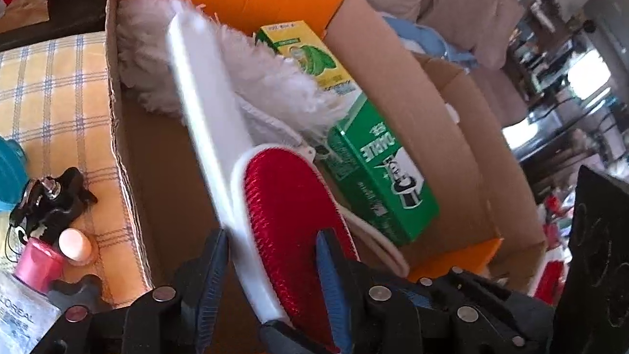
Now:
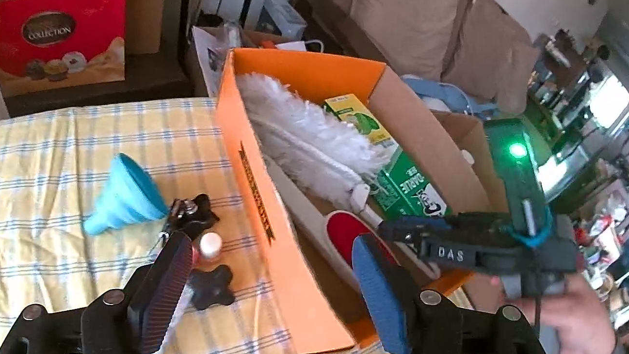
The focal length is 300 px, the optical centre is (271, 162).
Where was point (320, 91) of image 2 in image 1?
[256, 16]
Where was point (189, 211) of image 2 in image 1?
[51, 194]
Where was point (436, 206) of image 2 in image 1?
[410, 180]
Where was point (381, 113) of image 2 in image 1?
[340, 47]
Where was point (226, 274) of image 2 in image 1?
[92, 287]
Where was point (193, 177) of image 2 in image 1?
[71, 141]
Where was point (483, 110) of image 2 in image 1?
[461, 60]
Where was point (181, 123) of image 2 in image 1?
[68, 68]
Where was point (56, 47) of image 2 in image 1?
out of view
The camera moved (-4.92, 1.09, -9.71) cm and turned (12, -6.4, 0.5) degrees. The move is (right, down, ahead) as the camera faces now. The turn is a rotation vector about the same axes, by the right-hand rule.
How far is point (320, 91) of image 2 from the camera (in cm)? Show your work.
In image 1: (256, 16)
Lens distortion: too large to triangulate
Depth: about 38.7 cm
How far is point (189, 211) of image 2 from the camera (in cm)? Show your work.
In image 1: (51, 194)
Lens distortion: too large to triangulate
Depth: about 25.1 cm
